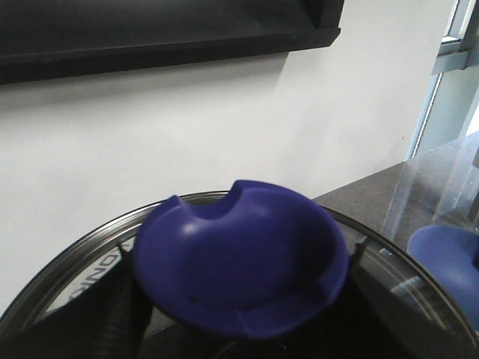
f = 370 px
Find the true width of the deep blue cupped knob near (248, 265). Use a full sentence.
To fit around the deep blue cupped knob near (248, 265), the fingers should spread 0.055 metres.

How far is the deep blue cupped knob near (248, 265) from where the picture was taken? Use a full sentence.
The distance from the camera to the deep blue cupped knob near (248, 265) is 0.107 metres.

